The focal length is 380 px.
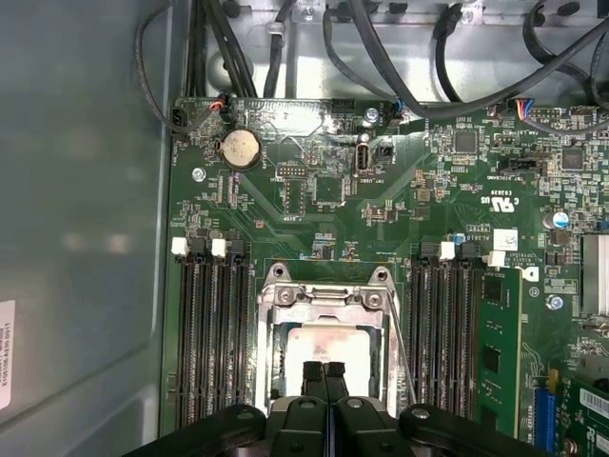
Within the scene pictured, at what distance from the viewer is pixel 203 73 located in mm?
227

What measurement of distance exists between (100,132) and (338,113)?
0.120m

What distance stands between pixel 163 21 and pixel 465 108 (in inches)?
6.53

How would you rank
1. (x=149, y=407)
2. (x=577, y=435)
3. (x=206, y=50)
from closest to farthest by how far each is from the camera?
(x=577, y=435) < (x=149, y=407) < (x=206, y=50)

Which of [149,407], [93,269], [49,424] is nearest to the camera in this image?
[49,424]

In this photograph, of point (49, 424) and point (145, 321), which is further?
point (145, 321)

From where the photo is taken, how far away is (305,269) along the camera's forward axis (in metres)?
0.205

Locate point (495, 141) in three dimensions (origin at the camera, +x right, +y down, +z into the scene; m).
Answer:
(0.106, -0.050, 0.205)

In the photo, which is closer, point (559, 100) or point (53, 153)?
point (53, 153)

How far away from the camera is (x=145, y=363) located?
7.53 inches

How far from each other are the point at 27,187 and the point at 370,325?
0.517 ft

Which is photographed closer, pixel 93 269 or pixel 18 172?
pixel 18 172

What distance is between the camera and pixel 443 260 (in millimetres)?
196

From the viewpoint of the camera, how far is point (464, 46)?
0.221m

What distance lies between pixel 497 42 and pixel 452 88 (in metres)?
0.047

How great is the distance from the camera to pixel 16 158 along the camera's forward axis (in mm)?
101

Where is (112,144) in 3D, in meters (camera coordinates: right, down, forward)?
(-0.078, -0.036, 0.154)

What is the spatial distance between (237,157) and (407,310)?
0.402ft

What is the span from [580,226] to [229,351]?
0.201m

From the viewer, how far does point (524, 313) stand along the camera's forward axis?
201mm

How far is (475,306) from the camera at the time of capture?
0.196 m

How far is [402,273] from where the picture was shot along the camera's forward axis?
20.3 centimetres

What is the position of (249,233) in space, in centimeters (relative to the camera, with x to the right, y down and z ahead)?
(-2.9, 0.1, 20.7)
